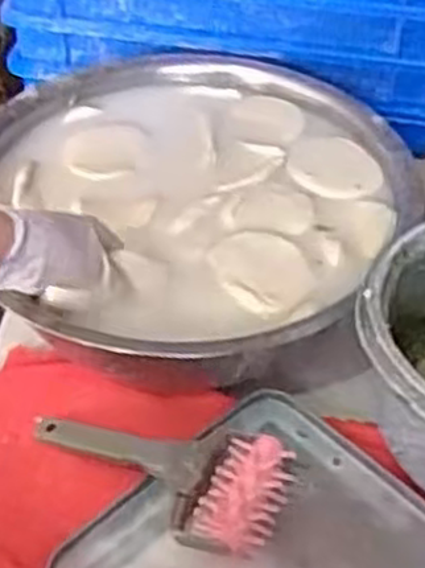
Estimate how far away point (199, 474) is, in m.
0.647
